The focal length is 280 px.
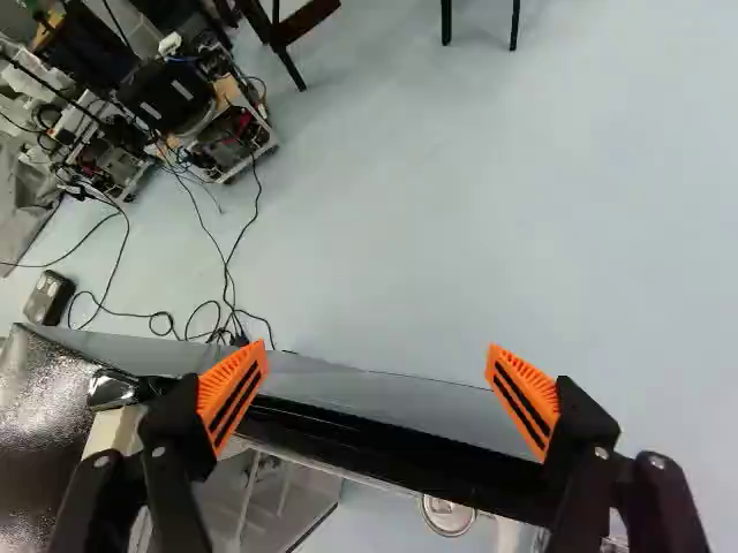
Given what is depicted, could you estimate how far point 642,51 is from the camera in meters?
1.073

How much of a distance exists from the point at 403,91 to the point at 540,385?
1.647m

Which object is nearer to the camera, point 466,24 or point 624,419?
point 624,419

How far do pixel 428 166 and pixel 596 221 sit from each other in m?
0.687

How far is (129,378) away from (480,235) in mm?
1074

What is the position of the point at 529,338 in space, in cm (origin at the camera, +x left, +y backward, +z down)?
(-50.8, -93.0, 17.2)

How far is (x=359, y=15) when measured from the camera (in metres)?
1.683

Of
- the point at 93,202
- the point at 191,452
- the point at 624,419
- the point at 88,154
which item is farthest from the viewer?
the point at 93,202

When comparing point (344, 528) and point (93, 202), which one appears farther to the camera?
point (93, 202)

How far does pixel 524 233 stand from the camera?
3.383ft

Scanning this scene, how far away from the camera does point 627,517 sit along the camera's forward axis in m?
0.097

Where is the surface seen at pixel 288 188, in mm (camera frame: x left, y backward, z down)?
(486, -1475, -531)

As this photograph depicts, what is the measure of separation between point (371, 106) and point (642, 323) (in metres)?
1.490

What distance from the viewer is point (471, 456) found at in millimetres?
214

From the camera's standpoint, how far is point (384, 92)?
4.723 ft

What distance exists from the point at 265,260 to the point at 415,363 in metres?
0.899

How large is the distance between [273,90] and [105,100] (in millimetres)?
977

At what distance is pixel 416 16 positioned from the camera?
4.994 ft

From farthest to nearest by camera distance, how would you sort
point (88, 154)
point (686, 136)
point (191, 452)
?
point (88, 154) → point (686, 136) → point (191, 452)

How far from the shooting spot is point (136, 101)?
1.106 m

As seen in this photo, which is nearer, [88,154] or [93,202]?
[88,154]

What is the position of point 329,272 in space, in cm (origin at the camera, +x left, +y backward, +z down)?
(22.9, -125.4, -6.8)

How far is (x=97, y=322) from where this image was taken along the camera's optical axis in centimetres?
170.2
